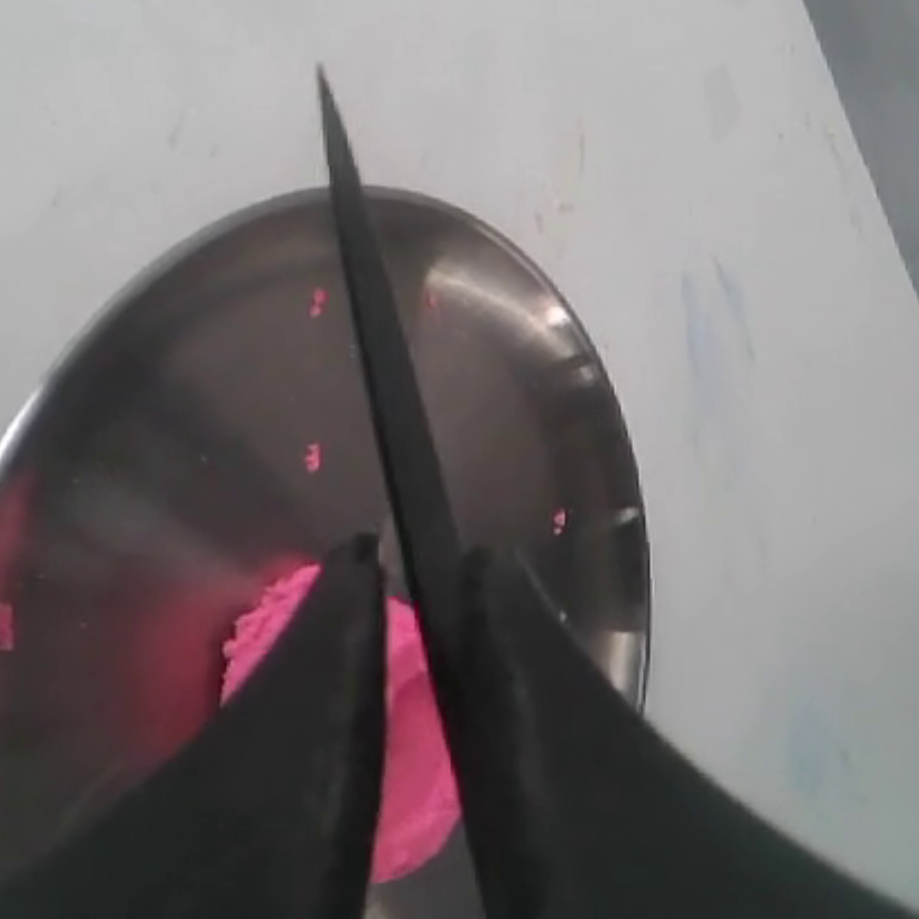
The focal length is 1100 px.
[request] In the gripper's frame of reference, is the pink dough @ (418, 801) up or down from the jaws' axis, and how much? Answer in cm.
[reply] Down 13.3 cm.
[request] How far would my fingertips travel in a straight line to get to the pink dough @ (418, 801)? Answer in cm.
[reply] Approximately 17.6 cm.
